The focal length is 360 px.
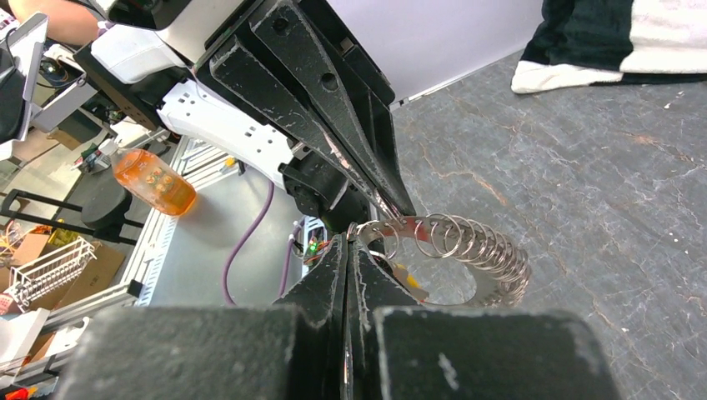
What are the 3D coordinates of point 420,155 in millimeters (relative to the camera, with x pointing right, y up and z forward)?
(109, 72, 568)

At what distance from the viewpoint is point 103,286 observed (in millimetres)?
2309

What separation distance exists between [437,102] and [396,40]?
15.0 centimetres

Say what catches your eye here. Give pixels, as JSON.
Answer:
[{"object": "keyring", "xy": [414, 223]}]

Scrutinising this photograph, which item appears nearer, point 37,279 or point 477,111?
point 477,111

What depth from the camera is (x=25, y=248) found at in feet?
7.712

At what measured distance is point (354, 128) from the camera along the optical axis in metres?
0.180

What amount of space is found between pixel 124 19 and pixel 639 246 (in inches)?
17.47

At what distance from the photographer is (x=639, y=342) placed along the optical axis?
30.7cm

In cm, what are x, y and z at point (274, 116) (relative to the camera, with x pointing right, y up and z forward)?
(-3.9, 4.3, 18.1)

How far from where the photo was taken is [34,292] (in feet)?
7.121

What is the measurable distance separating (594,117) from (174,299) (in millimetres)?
708

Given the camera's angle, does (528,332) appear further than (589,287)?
No

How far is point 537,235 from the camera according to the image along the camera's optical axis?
40.4cm

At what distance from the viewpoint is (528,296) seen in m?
0.370

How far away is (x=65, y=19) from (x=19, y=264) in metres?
2.528

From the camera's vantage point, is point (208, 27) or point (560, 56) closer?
point (208, 27)

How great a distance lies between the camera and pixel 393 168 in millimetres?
205
